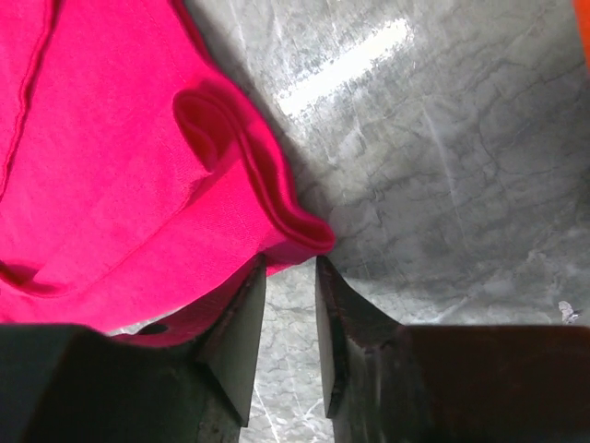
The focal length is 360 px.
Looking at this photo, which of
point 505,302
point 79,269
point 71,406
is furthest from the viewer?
point 79,269

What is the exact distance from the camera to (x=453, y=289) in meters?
0.12

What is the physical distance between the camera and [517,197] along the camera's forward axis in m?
0.10

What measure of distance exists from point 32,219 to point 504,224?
31.8cm

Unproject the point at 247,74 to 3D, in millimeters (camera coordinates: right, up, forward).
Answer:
(-19, 49, 122)

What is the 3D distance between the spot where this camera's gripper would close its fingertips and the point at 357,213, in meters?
0.04

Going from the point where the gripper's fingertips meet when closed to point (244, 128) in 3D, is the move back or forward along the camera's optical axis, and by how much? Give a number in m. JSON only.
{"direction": "back", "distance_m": 0.021}

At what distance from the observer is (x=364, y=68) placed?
0.337ft

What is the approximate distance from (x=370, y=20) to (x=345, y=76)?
16 millimetres

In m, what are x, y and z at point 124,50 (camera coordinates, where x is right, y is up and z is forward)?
(-0.070, 0.067, 0.142)

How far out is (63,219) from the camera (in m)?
0.25

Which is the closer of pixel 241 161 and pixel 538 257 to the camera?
pixel 538 257

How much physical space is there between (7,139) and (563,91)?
28.2 cm

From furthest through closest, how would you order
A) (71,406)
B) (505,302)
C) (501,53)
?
(505,302) > (501,53) > (71,406)

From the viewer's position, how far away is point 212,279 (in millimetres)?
181

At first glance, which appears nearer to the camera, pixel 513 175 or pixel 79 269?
pixel 513 175

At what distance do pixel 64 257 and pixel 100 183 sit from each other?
97 mm

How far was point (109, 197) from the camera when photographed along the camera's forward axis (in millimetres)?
182

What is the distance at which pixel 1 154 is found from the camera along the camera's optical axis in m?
0.24

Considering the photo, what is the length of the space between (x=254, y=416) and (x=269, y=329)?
4.37 inches

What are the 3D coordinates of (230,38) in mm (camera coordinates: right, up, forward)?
(-24, 60, 119)

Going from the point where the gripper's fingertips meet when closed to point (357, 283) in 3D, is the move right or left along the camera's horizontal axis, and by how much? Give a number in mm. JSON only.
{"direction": "right", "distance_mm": 27}

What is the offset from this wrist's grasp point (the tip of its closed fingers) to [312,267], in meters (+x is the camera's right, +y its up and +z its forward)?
(0.009, -0.002, 0.006)

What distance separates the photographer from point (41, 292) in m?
0.32

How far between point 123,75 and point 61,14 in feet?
0.12

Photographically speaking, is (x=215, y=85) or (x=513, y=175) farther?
(x=215, y=85)

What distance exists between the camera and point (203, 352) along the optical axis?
6.2 cm
